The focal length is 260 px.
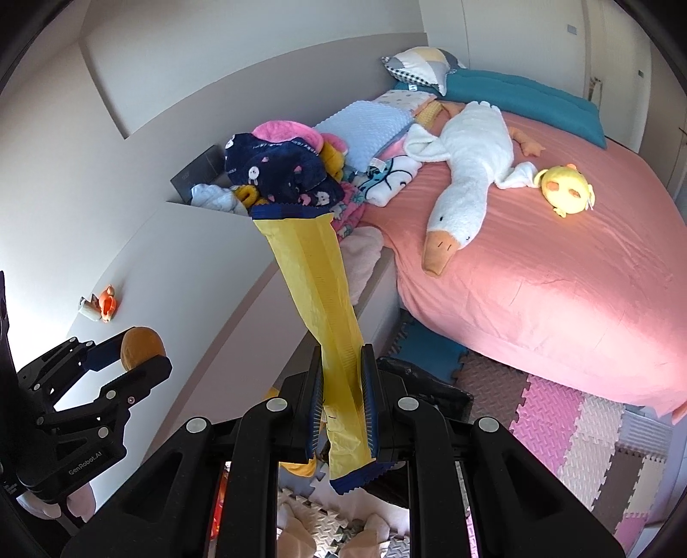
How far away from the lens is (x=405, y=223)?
68.7 centimetres

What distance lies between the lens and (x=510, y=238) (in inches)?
23.41

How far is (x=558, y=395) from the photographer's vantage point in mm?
685

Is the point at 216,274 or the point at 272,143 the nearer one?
the point at 216,274

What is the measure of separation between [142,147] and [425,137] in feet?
2.855

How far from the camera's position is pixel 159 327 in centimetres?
30.2

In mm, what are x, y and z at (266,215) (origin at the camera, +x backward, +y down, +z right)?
(-97, -28, -30)

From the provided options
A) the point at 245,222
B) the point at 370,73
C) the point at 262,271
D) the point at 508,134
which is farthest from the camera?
the point at 370,73

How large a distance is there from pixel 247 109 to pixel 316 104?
0.357 meters

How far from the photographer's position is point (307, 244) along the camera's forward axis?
0.329ft

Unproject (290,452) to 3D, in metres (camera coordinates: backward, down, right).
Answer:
(-0.062, 0.045, -0.015)

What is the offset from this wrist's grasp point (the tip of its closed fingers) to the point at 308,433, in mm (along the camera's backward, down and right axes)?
(62, 5, -11)

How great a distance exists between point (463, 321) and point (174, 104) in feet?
3.419

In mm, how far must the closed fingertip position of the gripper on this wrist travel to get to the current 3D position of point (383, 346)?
814

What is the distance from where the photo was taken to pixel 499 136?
66.8 centimetres

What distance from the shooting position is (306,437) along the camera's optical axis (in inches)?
2.56

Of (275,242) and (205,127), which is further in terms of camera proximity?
(205,127)

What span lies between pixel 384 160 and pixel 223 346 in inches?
28.66

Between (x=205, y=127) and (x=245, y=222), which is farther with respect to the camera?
(x=205, y=127)

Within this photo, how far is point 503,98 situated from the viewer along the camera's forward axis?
1013 millimetres

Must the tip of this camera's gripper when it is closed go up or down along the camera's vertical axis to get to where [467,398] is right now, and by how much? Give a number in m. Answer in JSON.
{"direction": "down", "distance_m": 0.262}

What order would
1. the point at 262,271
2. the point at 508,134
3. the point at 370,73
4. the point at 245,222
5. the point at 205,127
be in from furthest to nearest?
the point at 370,73 > the point at 508,134 > the point at 205,127 > the point at 245,222 > the point at 262,271

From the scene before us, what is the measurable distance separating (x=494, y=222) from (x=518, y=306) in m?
0.238

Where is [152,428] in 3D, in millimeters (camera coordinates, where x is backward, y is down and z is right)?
(-218, 167, -228)

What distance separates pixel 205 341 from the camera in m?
0.273

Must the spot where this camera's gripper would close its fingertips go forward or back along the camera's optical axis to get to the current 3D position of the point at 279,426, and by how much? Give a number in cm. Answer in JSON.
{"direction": "back", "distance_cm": 6.0}

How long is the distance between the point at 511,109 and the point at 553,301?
1.270 meters
